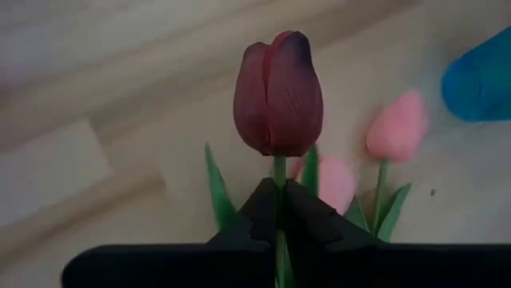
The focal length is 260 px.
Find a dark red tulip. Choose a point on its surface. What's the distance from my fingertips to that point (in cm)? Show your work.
Where the fingertips would meet: at (281, 191), depth ~ 11.0 cm
Dark red tulip: at (277, 94), depth ~ 9.0 cm
Forward = object depth - fingertip depth = 9.0 - 11.0 = -2.0 cm
Right of the fingertips ~ -0.3 cm
Down from the fingertips ~ -3.7 cm
Total distance = sqrt(forward**2 + right**2 + down**2) = sqrt((-2.0)**2 + (-0.3)**2 + (-3.7)**2) = 4.2 cm
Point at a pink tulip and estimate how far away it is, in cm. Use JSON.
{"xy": [398, 129], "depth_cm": 16.8}
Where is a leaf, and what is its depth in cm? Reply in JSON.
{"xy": [224, 209], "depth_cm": 16.8}
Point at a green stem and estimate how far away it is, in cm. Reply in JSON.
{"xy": [384, 163], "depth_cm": 18.6}
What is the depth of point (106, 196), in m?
0.160
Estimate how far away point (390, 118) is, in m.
0.173
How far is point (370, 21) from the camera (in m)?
0.205
